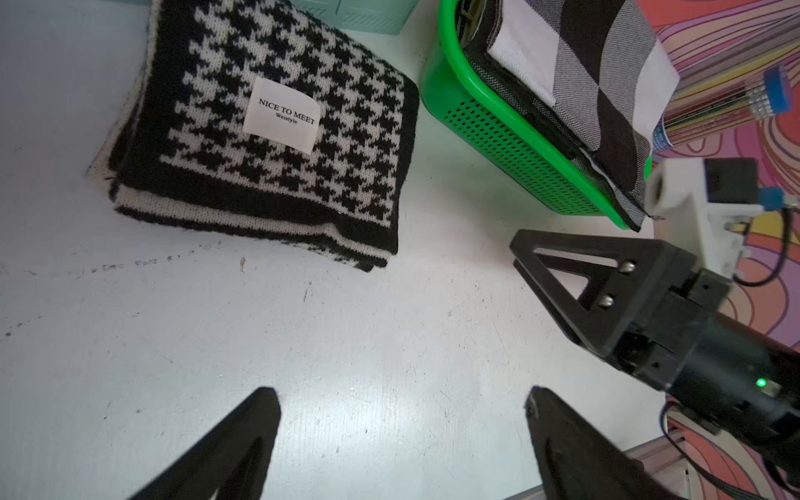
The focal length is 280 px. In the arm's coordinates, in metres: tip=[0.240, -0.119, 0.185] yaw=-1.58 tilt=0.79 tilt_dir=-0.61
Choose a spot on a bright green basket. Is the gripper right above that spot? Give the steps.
Bright green basket: pixel (511, 143)
Where the gripper would land: (302, 336)
Error right in the image ≈ 0.207 m
Error up in the image ≈ 0.193 m
Image right, in the arm's axes = (cos(yaw), sin(yaw)) = (cos(-1.58), sin(-1.58)) = (-0.009, -1.000)
Image up, in the arm's axes = (-sin(yaw), cos(yaw)) = (1.000, -0.009)
Move = error right · image right + error up · image up = 0.207 · (-0.009, -1.000) + 0.193 · (1.000, -0.009) = (0.191, -0.209) m
Goal = tip + move = (0.240, -0.119) + (0.191, -0.209) = (0.431, -0.328) m
Length of the move = √(0.191² + (-0.209)²) = 0.283 m
Lined up (within 0.02 m)? 0.283 ≥ 0.02, so no
